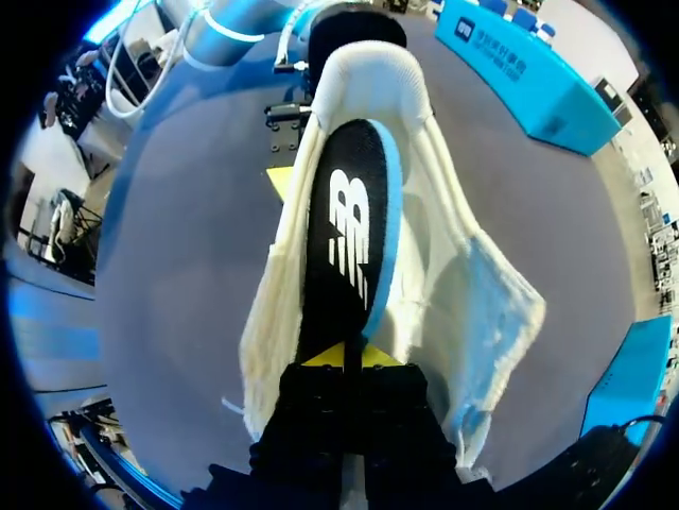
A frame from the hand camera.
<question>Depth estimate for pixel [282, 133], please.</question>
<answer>13.4cm</answer>
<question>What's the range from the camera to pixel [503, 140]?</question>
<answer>20.9cm</answer>
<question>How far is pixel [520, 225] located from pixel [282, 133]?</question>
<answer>23.3cm</answer>
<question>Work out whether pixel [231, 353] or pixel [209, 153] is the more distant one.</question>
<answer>Pixel [209, 153]</answer>
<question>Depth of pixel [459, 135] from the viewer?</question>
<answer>20.2cm</answer>
